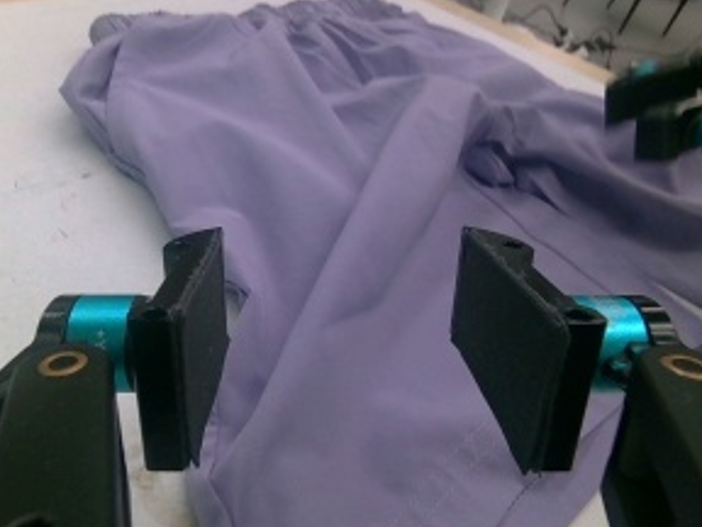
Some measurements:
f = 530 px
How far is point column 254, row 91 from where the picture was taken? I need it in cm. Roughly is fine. About 26 cm from the camera.
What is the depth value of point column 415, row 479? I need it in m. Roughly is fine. It's 0.16 m away.
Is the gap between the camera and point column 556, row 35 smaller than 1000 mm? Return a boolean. False
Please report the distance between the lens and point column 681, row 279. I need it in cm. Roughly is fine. Looks like 27 cm.
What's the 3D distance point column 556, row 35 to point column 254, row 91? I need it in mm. Straight line: 2806 mm.
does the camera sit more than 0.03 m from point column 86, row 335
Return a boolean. True
